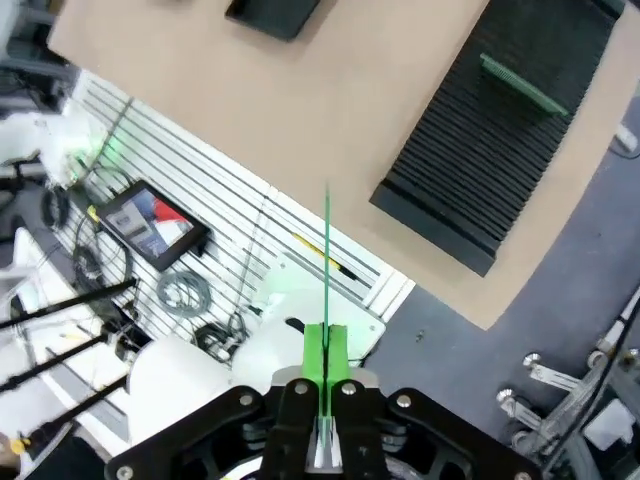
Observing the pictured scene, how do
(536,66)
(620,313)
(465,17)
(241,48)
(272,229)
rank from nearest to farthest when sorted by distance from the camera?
(536,66), (465,17), (241,48), (272,229), (620,313)

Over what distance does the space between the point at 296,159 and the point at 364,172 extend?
103 millimetres

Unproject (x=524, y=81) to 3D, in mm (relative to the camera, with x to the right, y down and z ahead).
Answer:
(271, -222, 381)

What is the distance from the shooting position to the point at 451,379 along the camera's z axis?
1397 millimetres

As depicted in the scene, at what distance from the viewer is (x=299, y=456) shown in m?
0.08

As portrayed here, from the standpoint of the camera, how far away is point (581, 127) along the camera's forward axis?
1.256 ft

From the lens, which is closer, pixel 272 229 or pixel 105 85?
pixel 272 229

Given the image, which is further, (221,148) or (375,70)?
(221,148)

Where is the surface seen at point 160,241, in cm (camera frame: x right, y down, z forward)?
(-32.6, -1.8, 68.7)

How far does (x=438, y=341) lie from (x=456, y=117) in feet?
3.79

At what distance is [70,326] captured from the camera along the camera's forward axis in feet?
2.92

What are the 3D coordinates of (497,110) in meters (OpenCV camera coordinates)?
(0.232, -0.182, 0.402)

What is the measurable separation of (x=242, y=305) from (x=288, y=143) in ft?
1.25

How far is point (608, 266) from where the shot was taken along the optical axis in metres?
1.11

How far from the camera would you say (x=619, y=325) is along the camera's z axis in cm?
110.0

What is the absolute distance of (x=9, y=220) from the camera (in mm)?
1975

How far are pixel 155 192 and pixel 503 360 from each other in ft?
4.61

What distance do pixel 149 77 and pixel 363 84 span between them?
0.41 metres

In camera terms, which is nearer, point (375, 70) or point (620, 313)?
point (375, 70)

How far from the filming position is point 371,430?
8.6 cm

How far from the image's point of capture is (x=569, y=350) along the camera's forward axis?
47.73 inches

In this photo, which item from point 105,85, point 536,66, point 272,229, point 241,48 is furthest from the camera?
point 105,85

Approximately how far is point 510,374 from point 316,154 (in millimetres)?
1327
